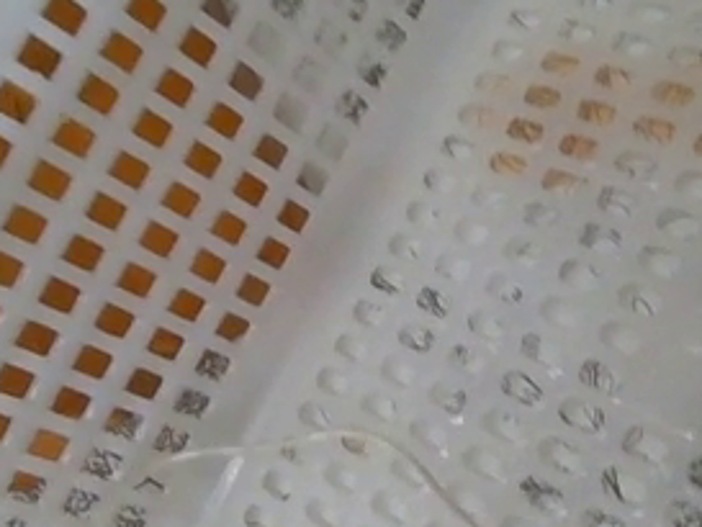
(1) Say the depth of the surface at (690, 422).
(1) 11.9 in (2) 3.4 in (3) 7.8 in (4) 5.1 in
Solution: 3
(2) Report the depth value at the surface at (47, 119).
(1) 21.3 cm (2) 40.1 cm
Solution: 1
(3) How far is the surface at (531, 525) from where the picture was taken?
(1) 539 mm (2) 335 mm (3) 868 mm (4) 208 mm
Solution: 4
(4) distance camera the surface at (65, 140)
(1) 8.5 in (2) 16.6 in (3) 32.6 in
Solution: 1
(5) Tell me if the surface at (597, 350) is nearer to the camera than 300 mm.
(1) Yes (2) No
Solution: 1
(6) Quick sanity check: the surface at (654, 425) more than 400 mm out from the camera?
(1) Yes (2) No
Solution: 2
